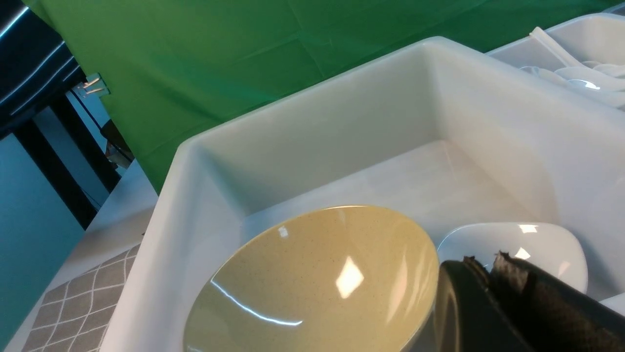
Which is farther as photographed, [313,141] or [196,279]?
[313,141]

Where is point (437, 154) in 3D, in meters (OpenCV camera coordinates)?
(0.182, -0.039, 0.649)

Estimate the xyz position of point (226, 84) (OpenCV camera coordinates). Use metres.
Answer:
(-0.132, -0.146, 0.666)

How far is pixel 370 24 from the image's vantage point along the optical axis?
639 mm

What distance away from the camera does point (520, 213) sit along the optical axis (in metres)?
0.485

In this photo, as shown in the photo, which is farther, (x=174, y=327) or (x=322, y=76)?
(x=322, y=76)

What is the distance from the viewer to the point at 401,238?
16.22 inches

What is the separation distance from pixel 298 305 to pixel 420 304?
0.479 ft

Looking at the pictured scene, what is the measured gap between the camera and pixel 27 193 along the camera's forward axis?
1.124 meters

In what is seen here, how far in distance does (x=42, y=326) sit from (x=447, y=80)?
67.5 centimetres

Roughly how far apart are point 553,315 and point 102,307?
0.666 m

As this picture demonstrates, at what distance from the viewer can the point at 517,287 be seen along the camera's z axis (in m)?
0.098

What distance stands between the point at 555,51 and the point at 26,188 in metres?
1.198

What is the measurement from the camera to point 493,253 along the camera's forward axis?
43.3 centimetres

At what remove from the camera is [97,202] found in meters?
1.271

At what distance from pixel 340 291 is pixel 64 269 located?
57.8cm

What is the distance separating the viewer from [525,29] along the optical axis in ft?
2.148

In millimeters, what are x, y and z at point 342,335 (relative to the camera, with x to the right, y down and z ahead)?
(27, 144, 414)

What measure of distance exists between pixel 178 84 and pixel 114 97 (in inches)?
3.94

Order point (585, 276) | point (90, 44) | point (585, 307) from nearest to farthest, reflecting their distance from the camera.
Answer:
point (585, 307), point (585, 276), point (90, 44)

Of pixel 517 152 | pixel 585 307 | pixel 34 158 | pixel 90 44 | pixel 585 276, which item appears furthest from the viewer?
pixel 34 158

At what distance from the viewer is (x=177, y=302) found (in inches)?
15.48
